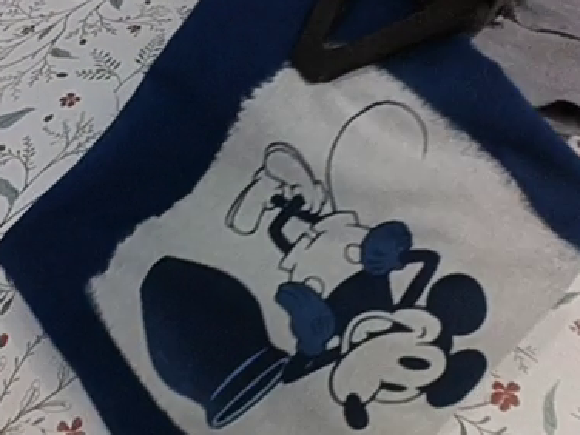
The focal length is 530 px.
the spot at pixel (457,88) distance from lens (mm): 198
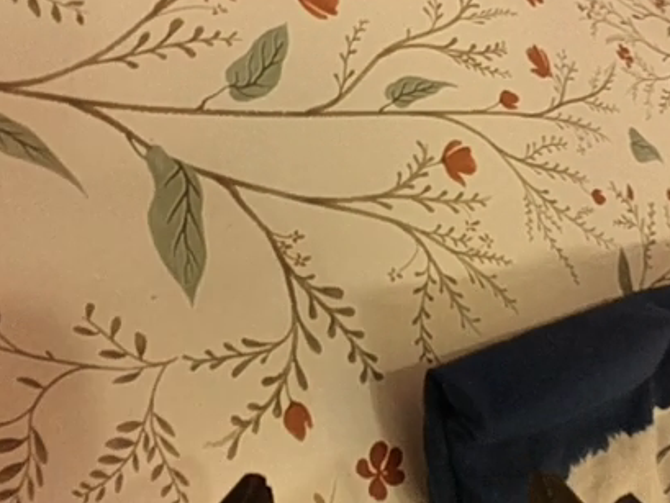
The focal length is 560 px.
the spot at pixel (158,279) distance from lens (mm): 137
